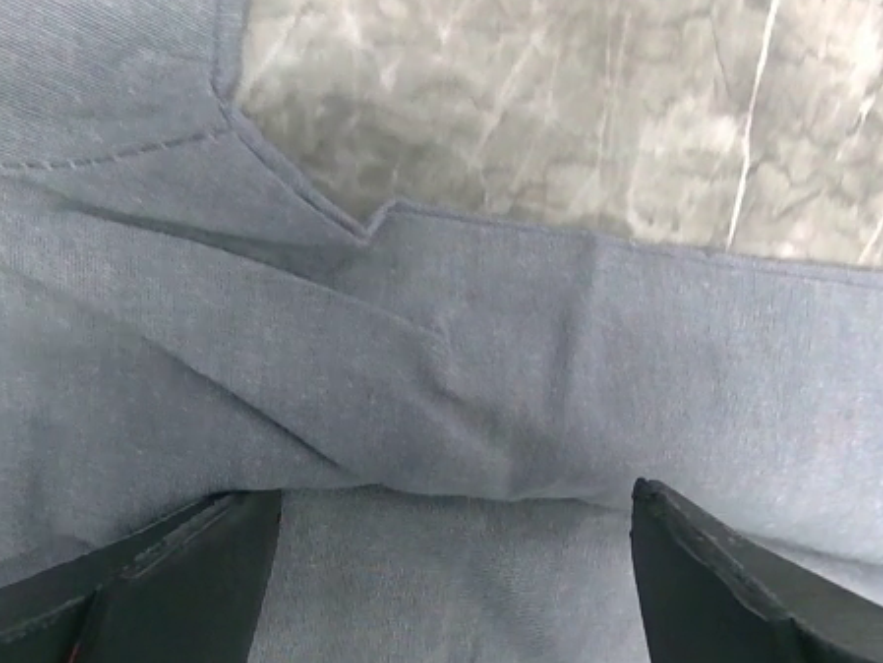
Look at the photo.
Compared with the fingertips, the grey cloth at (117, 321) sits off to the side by 2.3 inches to the left.
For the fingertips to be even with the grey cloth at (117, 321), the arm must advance 0.5 inches.
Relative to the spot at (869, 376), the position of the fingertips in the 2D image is lower.
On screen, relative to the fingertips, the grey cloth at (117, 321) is higher.
